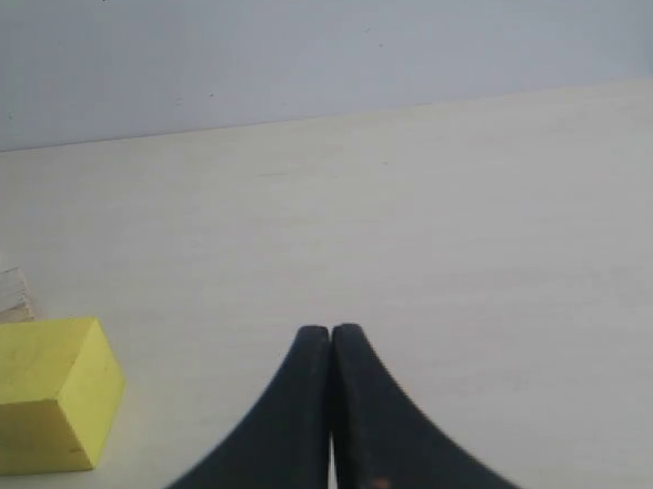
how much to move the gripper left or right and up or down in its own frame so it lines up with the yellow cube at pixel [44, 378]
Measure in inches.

Left 5.5 in, down 4.0 in.

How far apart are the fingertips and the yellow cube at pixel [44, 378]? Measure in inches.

8.6 in.

